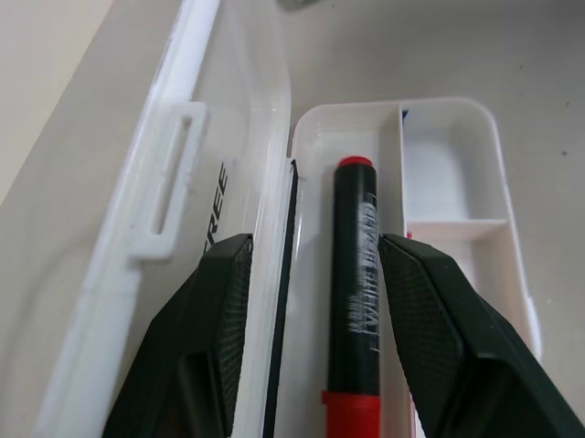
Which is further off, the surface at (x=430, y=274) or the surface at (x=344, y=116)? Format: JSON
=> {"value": "surface at (x=344, y=116)"}
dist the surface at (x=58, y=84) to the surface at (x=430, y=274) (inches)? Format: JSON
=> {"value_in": 12.0}
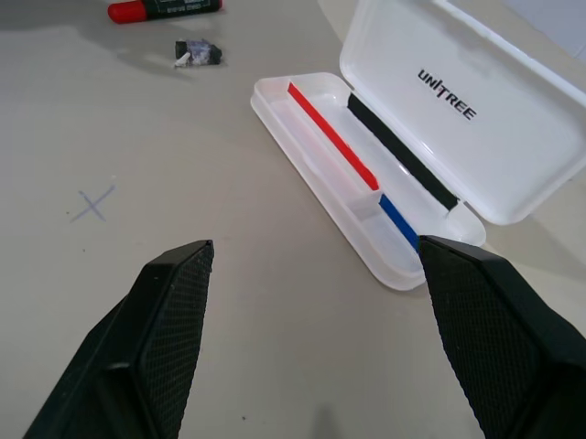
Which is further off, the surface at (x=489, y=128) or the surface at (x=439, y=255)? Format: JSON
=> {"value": "surface at (x=489, y=128)"}
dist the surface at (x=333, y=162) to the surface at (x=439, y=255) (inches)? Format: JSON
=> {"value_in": 7.2}
